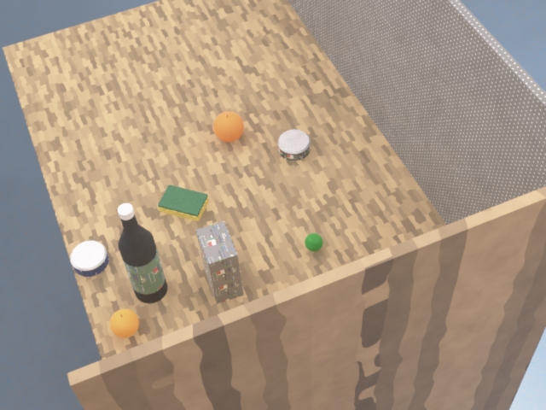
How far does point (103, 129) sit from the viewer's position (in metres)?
2.141

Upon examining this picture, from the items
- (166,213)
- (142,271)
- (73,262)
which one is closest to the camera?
(142,271)

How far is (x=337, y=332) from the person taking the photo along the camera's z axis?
127.4 centimetres

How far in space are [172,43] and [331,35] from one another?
1.595ft

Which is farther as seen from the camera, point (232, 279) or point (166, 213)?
point (166, 213)

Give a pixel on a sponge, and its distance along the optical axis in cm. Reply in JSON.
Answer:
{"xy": [183, 202], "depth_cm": 193.5}

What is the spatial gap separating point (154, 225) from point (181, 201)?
0.088 m

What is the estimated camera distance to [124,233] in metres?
1.630

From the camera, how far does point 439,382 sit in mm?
1627

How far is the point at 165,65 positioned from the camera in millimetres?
2286

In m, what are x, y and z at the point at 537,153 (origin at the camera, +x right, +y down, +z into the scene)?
(0.469, -0.092, 1.405)

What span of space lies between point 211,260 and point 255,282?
0.615 feet

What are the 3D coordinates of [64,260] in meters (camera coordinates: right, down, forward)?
(-0.781, 0.206, 2.967)

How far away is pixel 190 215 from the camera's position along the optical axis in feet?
6.299

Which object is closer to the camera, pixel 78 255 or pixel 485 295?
pixel 485 295

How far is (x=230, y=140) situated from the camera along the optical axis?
2.057 metres

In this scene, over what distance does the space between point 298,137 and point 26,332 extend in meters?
1.346

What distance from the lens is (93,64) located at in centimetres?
230.5

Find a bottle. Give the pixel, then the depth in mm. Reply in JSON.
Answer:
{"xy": [141, 258], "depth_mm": 1656}
